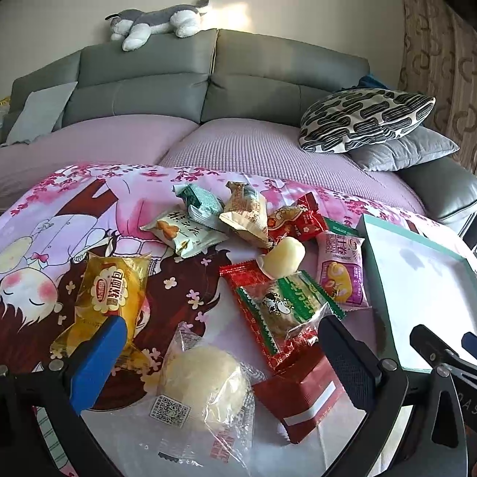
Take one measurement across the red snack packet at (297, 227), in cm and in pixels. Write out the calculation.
Real size ≈ 4.5 cm
Endpoints: (285, 205), (304, 241)
Apparent size = √((304 - 285)² + (241 - 205)²) = 41 px
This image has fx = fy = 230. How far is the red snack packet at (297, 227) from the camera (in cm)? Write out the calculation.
Distance from the camera = focal length · real size / apparent size = 230 · 4.5 / 41 = 25.2 cm
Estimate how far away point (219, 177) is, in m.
0.370
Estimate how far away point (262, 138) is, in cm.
54.7
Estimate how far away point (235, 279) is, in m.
0.208
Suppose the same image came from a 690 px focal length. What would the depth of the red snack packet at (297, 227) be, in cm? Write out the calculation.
Distance from the camera = focal length · real size / apparent size = 690 · 4.5 / 41 = 75.7 cm
